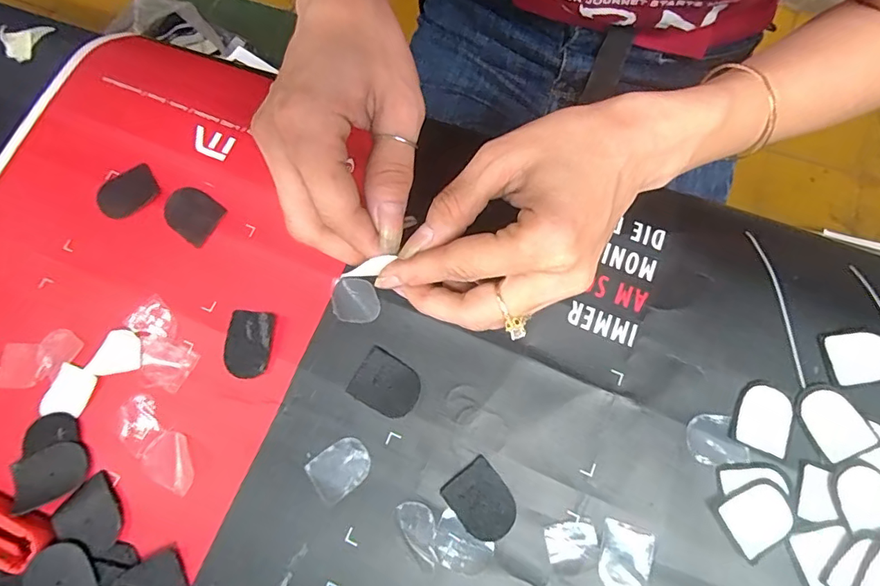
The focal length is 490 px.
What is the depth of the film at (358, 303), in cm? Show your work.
Edges: (330, 300), (380, 300)
True span ≈ 2.7 cm
Apparent span = 380 − 330 = 50 px
Depth = focal length × true span ÷ apparent span = 490 × 2.7 ÷ 50 = 26.5 cm
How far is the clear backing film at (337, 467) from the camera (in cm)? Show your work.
Edges: (314, 489), (367, 449)
True span ≈ 3.3 cm
Apparent span = √((367 − 314)² + (489 − 449)²) = 66 px
Depth = focal length × true span ÷ apparent span = 490 × 3.3 ÷ 66 = 24.5 cm
